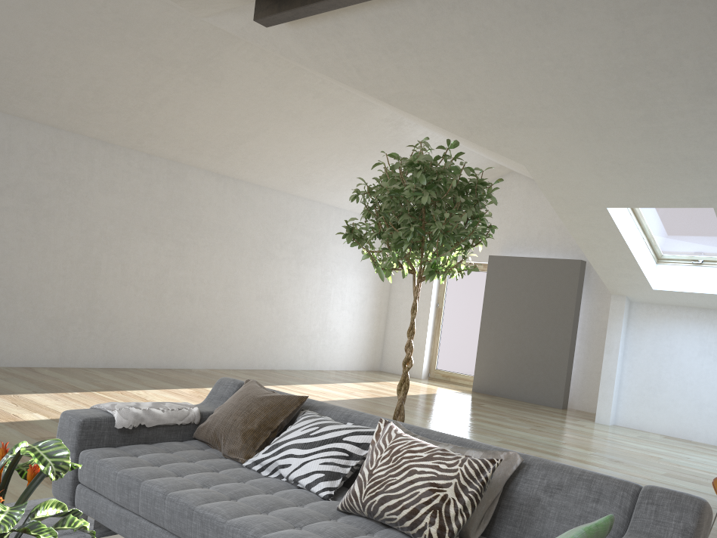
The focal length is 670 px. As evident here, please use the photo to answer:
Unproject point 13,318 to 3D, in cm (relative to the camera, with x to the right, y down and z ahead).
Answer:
(-388, 57, 785)

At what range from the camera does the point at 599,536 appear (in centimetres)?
180

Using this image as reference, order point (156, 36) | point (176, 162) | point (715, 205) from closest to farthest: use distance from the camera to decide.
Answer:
point (715, 205), point (156, 36), point (176, 162)

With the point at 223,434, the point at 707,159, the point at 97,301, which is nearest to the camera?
the point at 223,434

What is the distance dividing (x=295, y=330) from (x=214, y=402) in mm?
7408

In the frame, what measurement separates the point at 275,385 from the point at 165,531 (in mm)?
6335

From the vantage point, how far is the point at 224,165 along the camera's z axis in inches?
376

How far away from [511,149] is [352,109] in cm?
268

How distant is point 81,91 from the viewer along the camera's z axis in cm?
757

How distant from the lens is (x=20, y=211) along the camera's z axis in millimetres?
7875

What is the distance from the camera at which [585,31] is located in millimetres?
4942

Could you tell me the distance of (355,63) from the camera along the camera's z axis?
6.40 metres

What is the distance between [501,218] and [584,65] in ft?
19.7

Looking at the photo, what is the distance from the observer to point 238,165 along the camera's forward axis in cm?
962

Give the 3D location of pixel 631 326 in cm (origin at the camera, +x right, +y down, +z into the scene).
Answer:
(361, 75, 861)

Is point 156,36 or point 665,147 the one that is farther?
point 156,36

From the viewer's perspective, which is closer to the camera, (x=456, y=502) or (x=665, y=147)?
(x=456, y=502)

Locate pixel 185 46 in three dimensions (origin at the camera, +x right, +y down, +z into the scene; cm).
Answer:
(-172, -221, 710)

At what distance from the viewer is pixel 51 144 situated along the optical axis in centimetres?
811

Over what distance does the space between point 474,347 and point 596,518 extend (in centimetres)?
942

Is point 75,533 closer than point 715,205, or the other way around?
point 75,533

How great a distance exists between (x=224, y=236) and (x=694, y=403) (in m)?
6.72

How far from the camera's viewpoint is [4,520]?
1.26 m
